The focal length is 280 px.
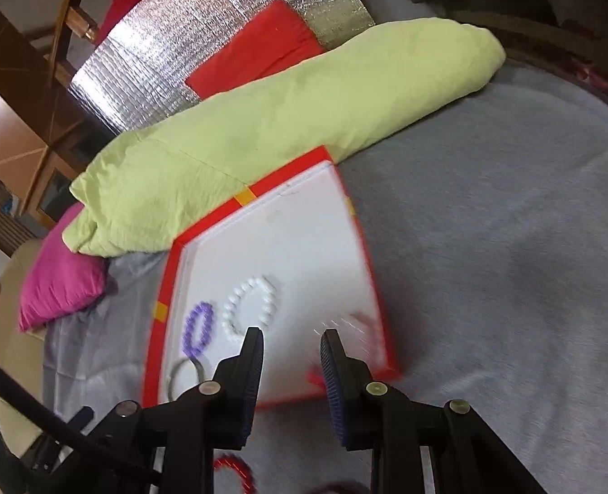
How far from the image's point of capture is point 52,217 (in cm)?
81.8

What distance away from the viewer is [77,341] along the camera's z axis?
0.52 meters

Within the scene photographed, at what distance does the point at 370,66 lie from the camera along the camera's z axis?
0.905ft

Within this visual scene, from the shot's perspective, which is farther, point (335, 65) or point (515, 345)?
point (335, 65)

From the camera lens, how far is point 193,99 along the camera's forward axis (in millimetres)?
809

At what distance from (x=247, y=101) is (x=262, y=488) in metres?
0.43

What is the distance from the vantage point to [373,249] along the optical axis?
0.757 feet

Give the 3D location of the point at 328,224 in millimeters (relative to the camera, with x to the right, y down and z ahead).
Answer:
(24, -21, 268)

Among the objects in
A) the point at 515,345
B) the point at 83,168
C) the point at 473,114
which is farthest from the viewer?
the point at 83,168

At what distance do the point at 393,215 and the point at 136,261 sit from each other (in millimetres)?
524

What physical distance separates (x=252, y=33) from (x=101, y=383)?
0.94 m

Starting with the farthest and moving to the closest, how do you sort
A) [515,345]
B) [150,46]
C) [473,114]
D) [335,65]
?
[150,46] > [335,65] > [473,114] > [515,345]

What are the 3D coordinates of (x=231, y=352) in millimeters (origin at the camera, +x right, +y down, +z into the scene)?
(-66, 98, 238)

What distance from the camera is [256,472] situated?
0.16 metres

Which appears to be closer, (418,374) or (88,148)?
(418,374)

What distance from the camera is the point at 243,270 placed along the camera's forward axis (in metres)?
0.30

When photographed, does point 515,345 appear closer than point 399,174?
Yes

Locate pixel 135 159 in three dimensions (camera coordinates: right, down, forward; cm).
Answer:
(-28.2, -15.4, 39.3)

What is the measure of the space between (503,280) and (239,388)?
0.578 feet

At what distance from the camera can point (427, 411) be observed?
0.07 metres

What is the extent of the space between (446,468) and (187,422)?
0.07 metres

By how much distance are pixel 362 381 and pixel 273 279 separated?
18.7cm

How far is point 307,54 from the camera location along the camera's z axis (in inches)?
24.72
